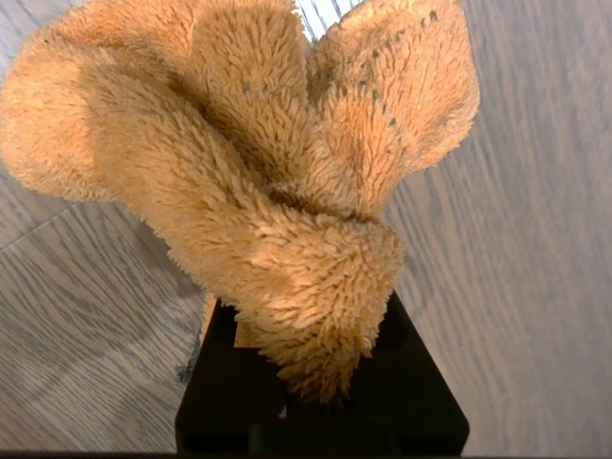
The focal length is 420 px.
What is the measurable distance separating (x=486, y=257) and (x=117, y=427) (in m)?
0.28

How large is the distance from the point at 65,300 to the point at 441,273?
0.24m

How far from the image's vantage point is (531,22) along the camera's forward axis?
24.7 cm

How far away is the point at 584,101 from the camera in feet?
0.90

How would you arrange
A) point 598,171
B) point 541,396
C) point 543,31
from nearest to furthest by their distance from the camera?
point 543,31
point 598,171
point 541,396

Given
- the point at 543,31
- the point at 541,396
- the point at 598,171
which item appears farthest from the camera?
the point at 541,396

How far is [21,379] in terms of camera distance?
246 millimetres

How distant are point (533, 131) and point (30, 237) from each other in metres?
0.30

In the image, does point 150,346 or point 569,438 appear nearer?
point 150,346

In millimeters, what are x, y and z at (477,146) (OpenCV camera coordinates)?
(102, -50, 266)

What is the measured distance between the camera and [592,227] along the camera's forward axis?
0.31m

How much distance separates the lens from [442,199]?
0.27 meters

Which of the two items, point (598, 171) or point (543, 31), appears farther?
point (598, 171)

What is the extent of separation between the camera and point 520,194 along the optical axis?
0.29 metres

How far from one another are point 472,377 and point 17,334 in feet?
1.05

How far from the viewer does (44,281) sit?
227mm

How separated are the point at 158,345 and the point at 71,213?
0.10m

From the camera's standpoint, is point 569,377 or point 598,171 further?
point 569,377

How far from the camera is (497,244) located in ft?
0.97

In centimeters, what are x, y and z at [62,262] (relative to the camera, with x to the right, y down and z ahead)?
(-14.0, 1.9, 22.6)

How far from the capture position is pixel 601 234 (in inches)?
12.44

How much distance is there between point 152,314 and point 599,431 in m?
0.41

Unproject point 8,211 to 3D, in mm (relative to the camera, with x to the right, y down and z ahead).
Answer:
(-161, -10, 209)
